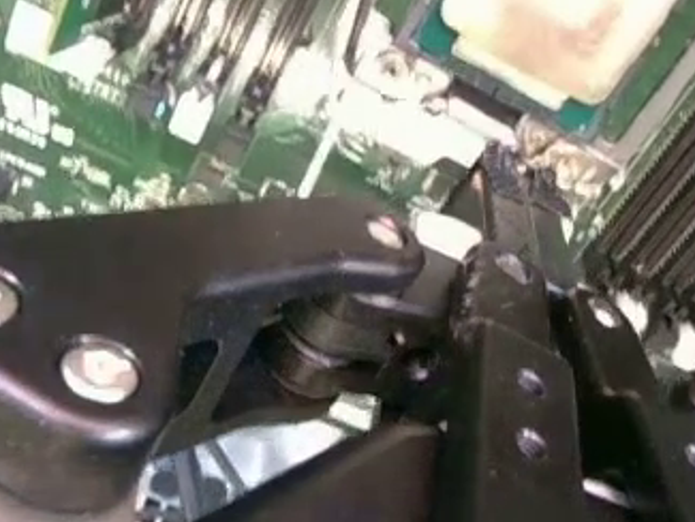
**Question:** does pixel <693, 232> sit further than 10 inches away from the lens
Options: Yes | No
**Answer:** No

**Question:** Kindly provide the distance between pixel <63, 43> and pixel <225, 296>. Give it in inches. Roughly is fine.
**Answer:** 4 inches

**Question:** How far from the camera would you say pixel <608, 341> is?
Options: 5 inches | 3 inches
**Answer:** 5 inches

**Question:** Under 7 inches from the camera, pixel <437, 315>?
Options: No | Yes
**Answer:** Yes

